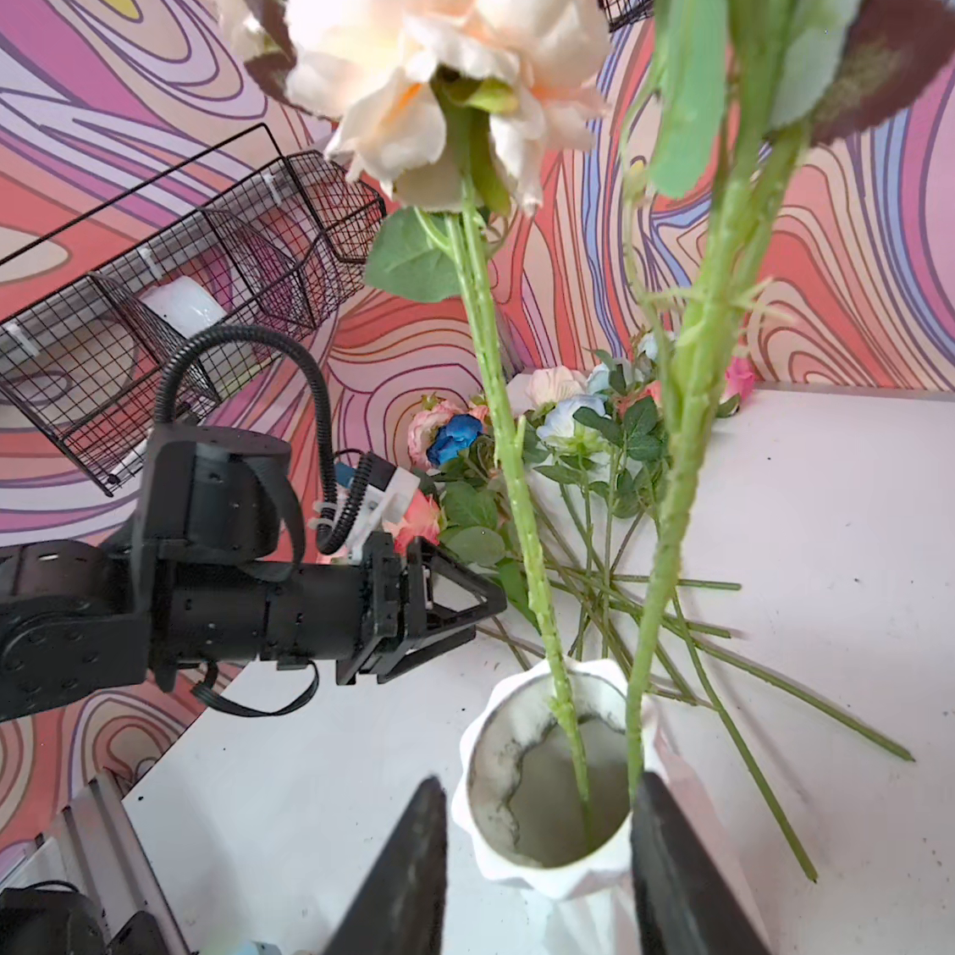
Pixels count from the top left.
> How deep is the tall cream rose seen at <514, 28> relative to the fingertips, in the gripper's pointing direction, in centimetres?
Around 8.4cm.
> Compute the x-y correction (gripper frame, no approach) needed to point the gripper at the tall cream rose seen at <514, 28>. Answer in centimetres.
0.1cm left and 11.3cm up.
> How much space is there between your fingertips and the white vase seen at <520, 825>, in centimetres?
Around 11.9cm.
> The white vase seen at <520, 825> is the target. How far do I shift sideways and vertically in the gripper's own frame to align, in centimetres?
0.1cm left and 10.0cm down.
